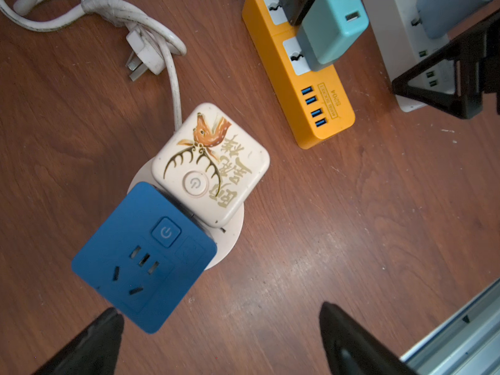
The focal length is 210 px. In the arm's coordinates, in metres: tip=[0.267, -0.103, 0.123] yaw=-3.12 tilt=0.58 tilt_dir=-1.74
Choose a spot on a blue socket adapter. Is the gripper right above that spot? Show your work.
Blue socket adapter: pixel (146, 257)
Going straight down, the gripper lands at: (213, 264)
Offset right in the image: about -0.042 m
Offset up in the image: about 0.018 m
Image right, in the arm's axes = (cos(yaw), sin(yaw)) = (cos(-3.12), sin(-3.12)) = (-1.000, -0.022)
Image up, in the arm's axes = (-sin(yaw), cos(yaw)) = (0.022, -1.000)
Move = offset right * image right + offset up * image up = -0.042 * (-1.000, -0.022) + 0.018 * (0.022, -1.000) = (0.042, -0.017) m
Target = tip + move = (0.267, -0.103) + (0.042, -0.017) = (0.309, -0.120) m
Length of the move = sqrt(0.042^2 + (-0.017)^2) = 0.045 m
Lined up (within 0.02 m)? 0.045 >= 0.02, so no
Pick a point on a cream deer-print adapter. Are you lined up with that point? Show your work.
Cream deer-print adapter: pixel (210, 163)
Going straight down, the gripper lands at: (213, 264)
Offset right in the image: about -0.006 m
Offset up in the image: about 0.067 m
Image right, in the arm's axes = (cos(yaw), sin(yaw)) = (cos(-3.12), sin(-3.12)) = (-1.000, -0.022)
Image up, in the arm's axes = (-sin(yaw), cos(yaw)) = (0.022, -1.000)
Move = offset right * image right + offset up * image up = -0.006 * (-1.000, -0.022) + 0.067 * (0.022, -1.000) = (0.007, -0.067) m
Target = tip + move = (0.267, -0.103) + (0.007, -0.067) = (0.274, -0.170) m
Length of the move = sqrt(0.007^2 + (-0.067)^2) = 0.067 m
Lined up (within 0.02 m)? 0.067 >= 0.02, so no
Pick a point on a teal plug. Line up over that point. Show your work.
Teal plug: pixel (330, 28)
Going straight down, the gripper lands at: (213, 264)
Offset right in the image: about 0.088 m
Offset up in the image: about 0.172 m
Image right, in the arm's axes = (cos(yaw), sin(yaw)) = (cos(-3.12), sin(-3.12)) = (-1.000, -0.022)
Image up, in the arm's axes = (-sin(yaw), cos(yaw)) = (0.022, -1.000)
Move = offset right * image right + offset up * image up = 0.088 * (-1.000, -0.022) + 0.172 * (0.022, -1.000) = (-0.084, -0.174) m
Target = tip + move = (0.267, -0.103) + (-0.084, -0.174) = (0.183, -0.277) m
Length of the move = sqrt((-0.084)^2 + (-0.174)^2) = 0.193 m
Lined up already (within 0.02 m)? 0.193 >= 0.02, so no
